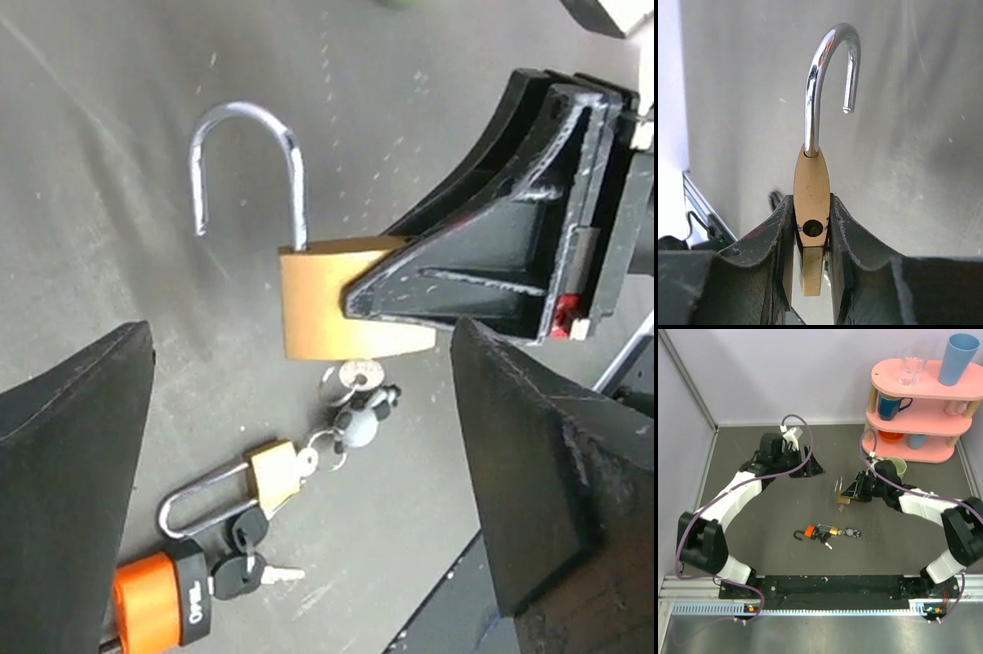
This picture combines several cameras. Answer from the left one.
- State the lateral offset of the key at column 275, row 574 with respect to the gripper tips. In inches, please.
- 0.5 inches to the left
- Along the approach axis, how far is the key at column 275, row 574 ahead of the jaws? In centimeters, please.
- 1.6 centimeters
